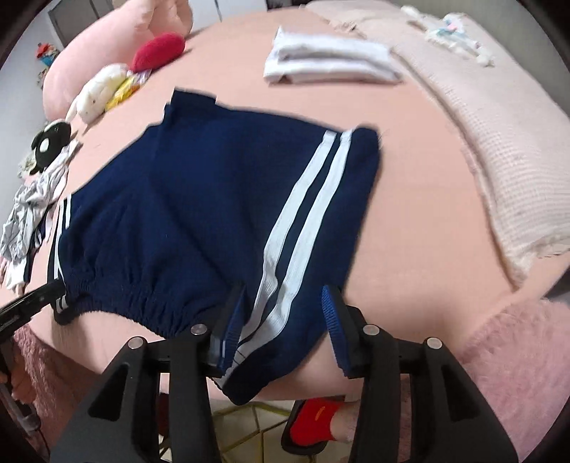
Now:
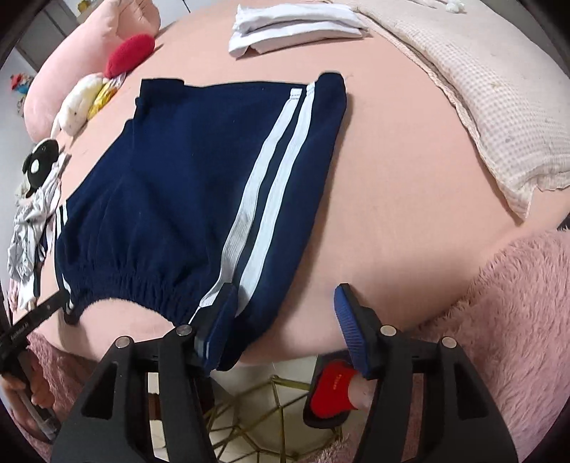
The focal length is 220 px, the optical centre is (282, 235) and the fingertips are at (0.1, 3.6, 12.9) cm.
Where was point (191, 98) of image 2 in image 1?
[221, 119]
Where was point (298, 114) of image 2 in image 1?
[331, 161]
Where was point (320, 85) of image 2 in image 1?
[356, 138]
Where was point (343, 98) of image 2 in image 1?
[376, 156]
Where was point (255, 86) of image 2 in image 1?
[288, 121]
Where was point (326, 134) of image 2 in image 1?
[358, 190]
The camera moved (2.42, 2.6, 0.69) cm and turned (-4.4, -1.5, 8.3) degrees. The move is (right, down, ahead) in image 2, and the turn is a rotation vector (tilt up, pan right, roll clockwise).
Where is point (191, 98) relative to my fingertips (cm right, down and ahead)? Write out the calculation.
Match in image 1: (221, 119)
Lens distortion: too large to triangulate
Depth by eye ≈ 20.7 cm
Right of the camera ≈ -10.8 cm
Down from the camera ≈ -16.1 cm
From the fingertips = (right, down, depth) − fingertips = (-10.8, -16.1, 20.7) − (0.1, 3.6, 12.9) = (-10.9, -19.7, 7.8) cm
Between the fingers? no
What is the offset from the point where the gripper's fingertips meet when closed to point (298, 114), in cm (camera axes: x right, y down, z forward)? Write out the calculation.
Match in image 1: (331, 161)
Lens distortion: significant, but it mostly cancels in the depth
With the camera's turn undone = (331, 161) rotated by (4.4, 1.5, -8.3) degrees = (326, 134)
Shift in x = 326 − 298 = 28 px
Pixels from centre = 326 − 282 = 44 px
Depth = (focal length × move right − pixels from centre × move ahead) / shift = (220 × 2.42 − 44 × 0.69) / 28 = (532.4 − 30.36) / 28 = 502.04 / 28 = 17.9 cm
Right of the camera ≈ 1.4 cm
Down from the camera ≈ -11.1 cm
From the fingertips = (right, down, depth) − fingertips = (1.4, -11.1, 17.9) − (0.1, 3.6, 12.9) = (1.3, -14.7, 5.0) cm
Between the fingers? no
